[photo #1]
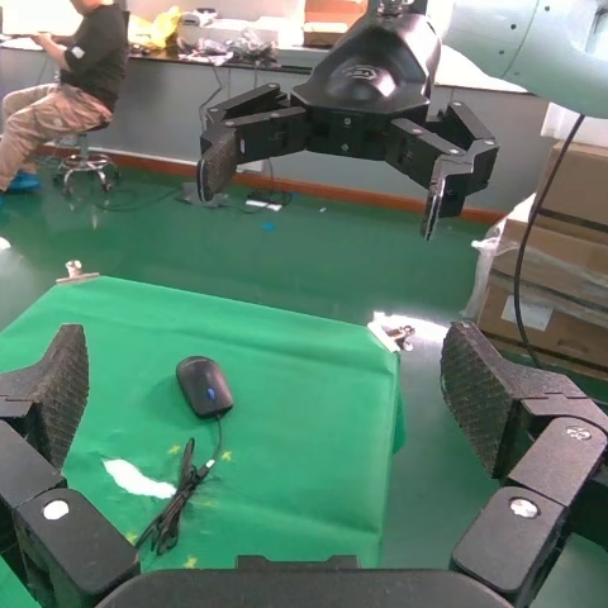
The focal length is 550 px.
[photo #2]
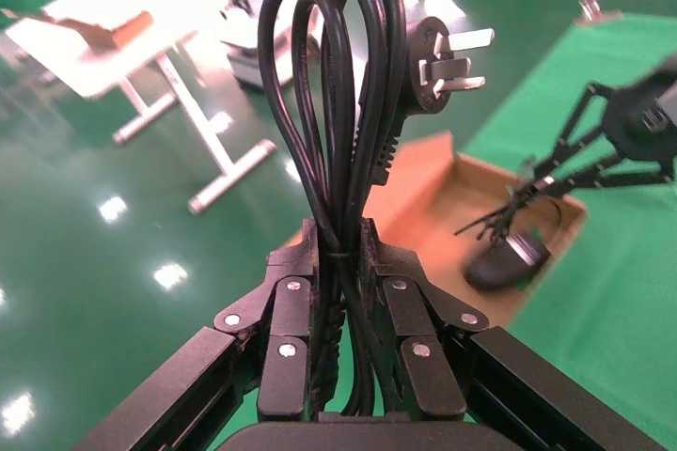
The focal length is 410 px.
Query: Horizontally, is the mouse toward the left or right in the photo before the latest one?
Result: Left.
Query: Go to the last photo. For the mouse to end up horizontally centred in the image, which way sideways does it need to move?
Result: Left.
